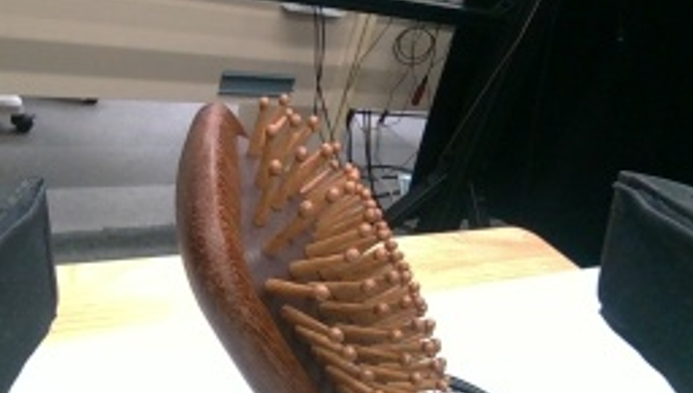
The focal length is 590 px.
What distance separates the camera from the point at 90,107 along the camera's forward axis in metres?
1.989

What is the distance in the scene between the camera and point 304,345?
117mm

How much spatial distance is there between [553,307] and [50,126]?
1.723 meters

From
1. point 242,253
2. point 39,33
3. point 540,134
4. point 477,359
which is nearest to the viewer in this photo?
point 242,253

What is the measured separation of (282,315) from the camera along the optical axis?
0.375 feet

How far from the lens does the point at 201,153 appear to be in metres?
0.122

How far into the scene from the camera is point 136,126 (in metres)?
1.959

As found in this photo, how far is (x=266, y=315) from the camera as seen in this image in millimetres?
112

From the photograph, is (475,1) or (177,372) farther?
(475,1)

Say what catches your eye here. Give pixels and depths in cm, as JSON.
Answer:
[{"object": "brush", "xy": [288, 296], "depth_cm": 11.5}]

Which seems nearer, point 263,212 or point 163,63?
point 263,212

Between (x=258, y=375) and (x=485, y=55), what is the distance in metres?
1.411

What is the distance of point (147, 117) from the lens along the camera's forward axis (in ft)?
6.682

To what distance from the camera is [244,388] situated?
34.0cm

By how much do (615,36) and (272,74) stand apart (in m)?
0.822

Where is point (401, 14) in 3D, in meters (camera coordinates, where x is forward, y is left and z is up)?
(1.244, -0.113, 0.383)

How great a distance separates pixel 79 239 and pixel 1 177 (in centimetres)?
33.5

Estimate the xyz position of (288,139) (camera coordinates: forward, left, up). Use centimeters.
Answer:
(13.4, 1.4, 1.3)
